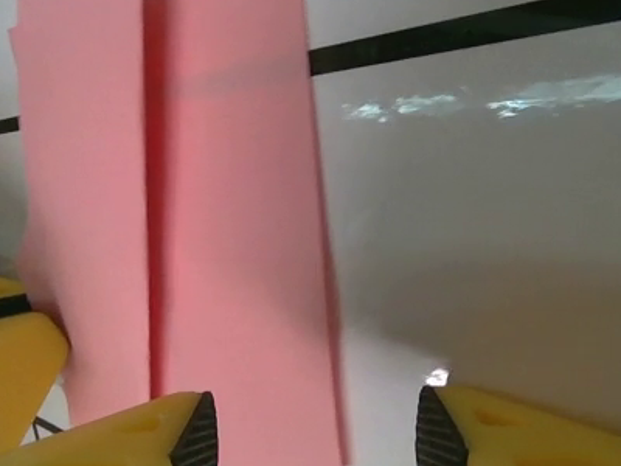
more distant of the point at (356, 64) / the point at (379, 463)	the point at (379, 463)
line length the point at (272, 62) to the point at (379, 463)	7.1 centimeters
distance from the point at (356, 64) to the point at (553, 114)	3.0 centimeters
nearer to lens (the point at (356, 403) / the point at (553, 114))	the point at (553, 114)
